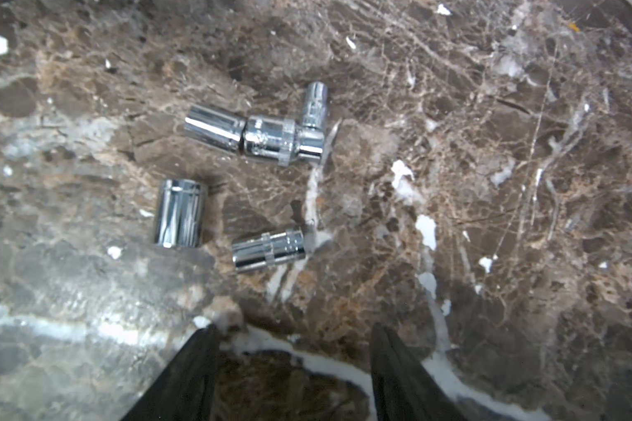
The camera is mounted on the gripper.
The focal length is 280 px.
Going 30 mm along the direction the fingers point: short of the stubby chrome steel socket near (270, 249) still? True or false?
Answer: False.
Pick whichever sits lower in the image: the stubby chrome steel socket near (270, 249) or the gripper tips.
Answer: The gripper tips.
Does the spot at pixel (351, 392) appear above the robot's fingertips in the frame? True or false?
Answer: False.
